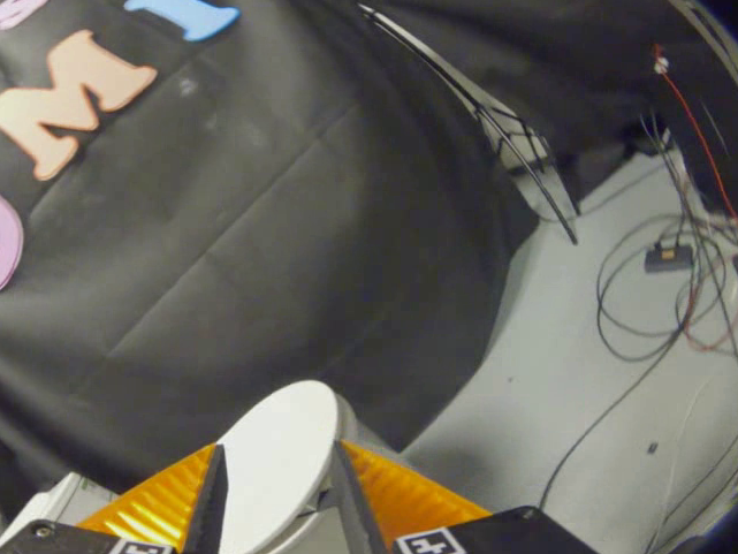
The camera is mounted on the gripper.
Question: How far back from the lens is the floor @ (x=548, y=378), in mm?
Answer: 659 mm

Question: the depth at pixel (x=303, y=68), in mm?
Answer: 691 mm

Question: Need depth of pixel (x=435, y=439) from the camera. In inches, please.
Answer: 28.5 in

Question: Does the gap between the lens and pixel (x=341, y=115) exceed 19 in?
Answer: yes

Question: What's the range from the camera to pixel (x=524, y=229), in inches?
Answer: 43.0 in

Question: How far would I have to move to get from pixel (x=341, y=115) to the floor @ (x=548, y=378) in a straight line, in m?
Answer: 0.746 m

